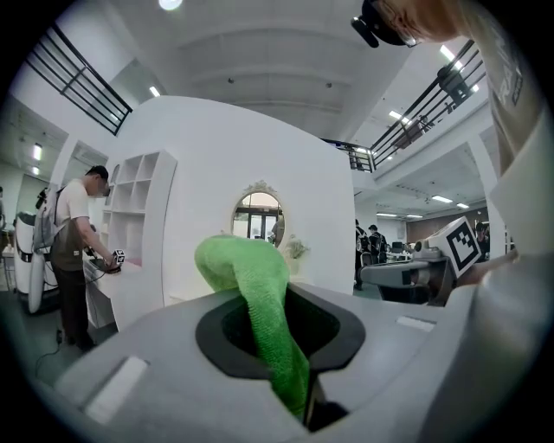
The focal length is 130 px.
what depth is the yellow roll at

I can't tell, because I don't see any yellow roll.

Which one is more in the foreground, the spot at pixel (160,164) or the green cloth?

I'd say the green cloth.

